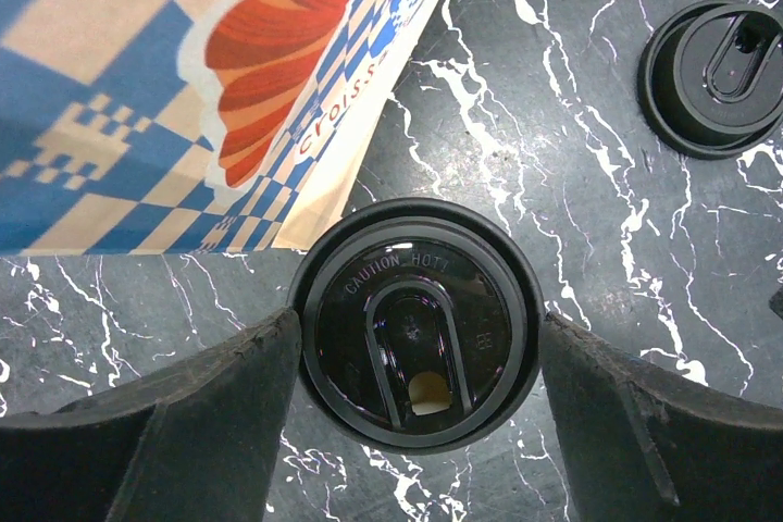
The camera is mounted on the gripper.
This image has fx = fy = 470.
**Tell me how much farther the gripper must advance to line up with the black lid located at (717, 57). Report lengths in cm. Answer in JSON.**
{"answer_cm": 16.7}

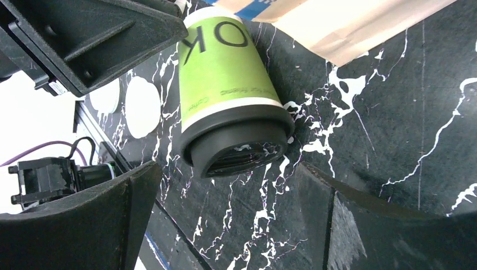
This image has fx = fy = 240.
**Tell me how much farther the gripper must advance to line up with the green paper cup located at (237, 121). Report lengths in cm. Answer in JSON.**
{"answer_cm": 2.2}

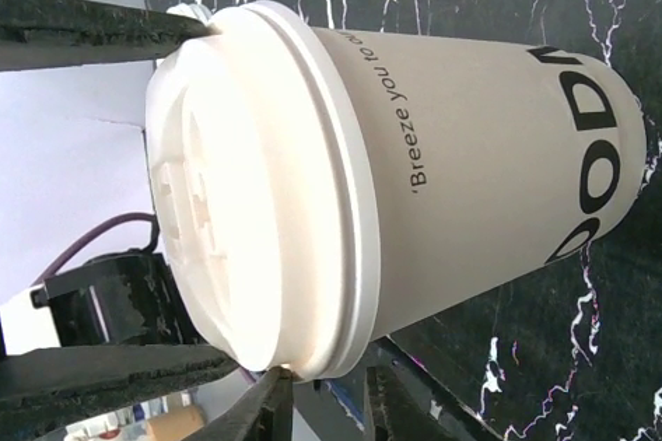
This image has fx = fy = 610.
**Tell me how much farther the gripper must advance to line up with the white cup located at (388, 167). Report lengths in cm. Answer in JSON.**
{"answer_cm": 1.3}

